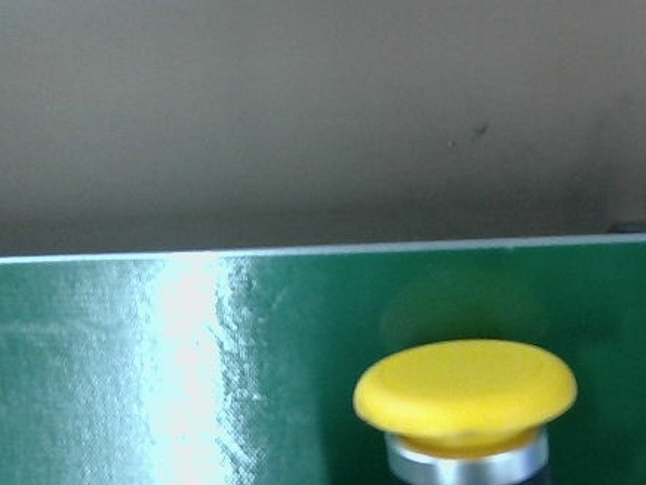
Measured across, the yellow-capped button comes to 3.9 cm.
